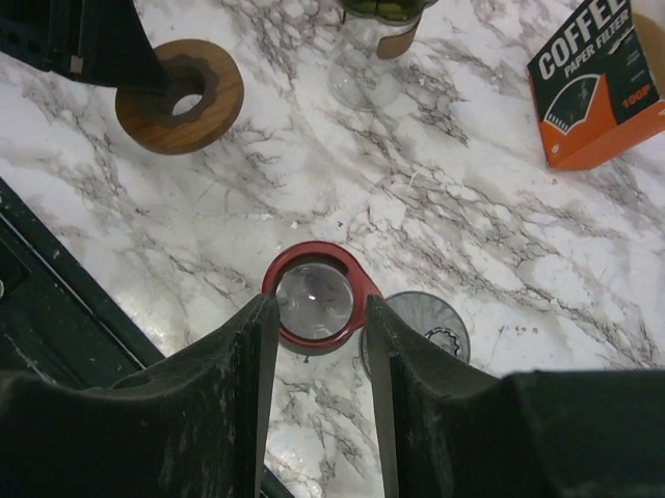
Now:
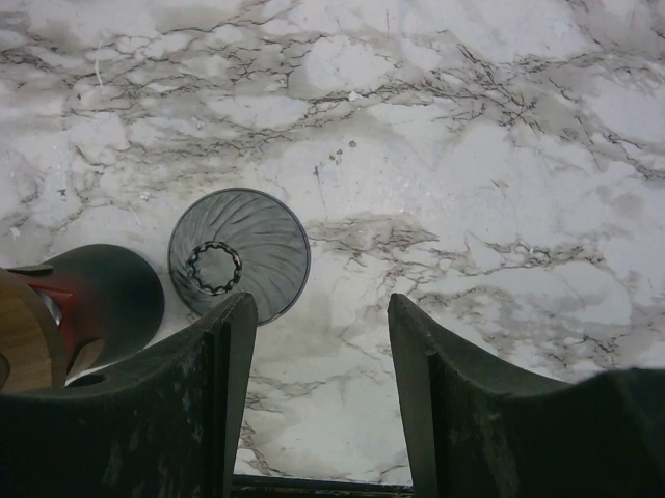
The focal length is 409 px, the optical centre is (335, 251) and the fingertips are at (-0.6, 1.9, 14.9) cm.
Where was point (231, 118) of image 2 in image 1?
[470, 259]
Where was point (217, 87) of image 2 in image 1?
[475, 236]
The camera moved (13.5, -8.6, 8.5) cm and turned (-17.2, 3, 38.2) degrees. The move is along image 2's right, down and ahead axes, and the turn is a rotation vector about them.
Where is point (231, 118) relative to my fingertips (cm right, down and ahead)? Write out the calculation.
Match in image 1: (470, 259)
Lens distortion: small
With the camera's turn undone = (470, 259) rotated by (17.2, -3, -38.2) degrees = (390, 58)
Parallax in x = 390 - 231 = 159 px
Pixels from centre = 390 - 335 = 55 px
Depth = (focal length * move right - pixels from centre * move ahead) / parallax = (409 * 13.5 - 55 * 8.5) / 159 = (5521.5 - 467.5) / 159 = 5054 / 159 = 31.8 cm
Right of the camera = (x - centre x) * depth / focal length = (231 - 335) * 31.8 / 409 = -8.1 cm
Down from the camera = (y - centre y) * depth / focal length = (118 - 251) * 31.8 / 409 = -10.3 cm
Offset = (right, down, depth) - fingertips = (-8.1, -10.3, 31.8) - (-0.6, 1.9, 14.9) = (-7.5, -12.2, 16.9) cm
Would closing now pinch that exact spot? no
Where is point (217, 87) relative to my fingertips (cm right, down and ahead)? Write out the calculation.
Match in image 1: (475, 236)
Lens distortion: small
With the camera's turn undone = (475, 236) rotated by (17.2, -3, -38.2) degrees = (381, 33)
Parallax in x = 381 - 217 = 164 px
Pixels from centre = 381 - 335 = 46 px
Depth = (focal length * move right - pixels from centre * move ahead) / parallax = (409 * 13.5 - 46 * 8.5) / 164 = (5521.5 - 391) / 164 = 5130.5 / 164 = 31.3 cm
Right of the camera ≈ -9.1 cm
Down from the camera ≈ -12.7 cm
Offset = (right, down, depth) - fingertips = (-9.1, -12.7, 31.3) - (-0.6, 1.9, 14.9) = (-8.5, -14.6, 16.4) cm
Would closing now pinch that exact spot? no
